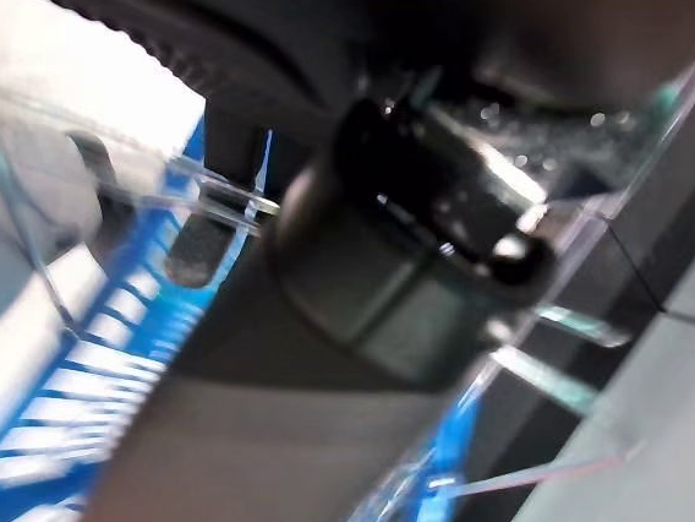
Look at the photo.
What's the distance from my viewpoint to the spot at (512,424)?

24.5in

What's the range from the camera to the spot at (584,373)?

26.0in

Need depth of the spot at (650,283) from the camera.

26.6in

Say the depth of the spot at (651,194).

24.8in

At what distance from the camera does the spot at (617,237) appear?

24.5in

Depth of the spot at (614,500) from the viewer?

22.6in

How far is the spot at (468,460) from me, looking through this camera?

23.6in

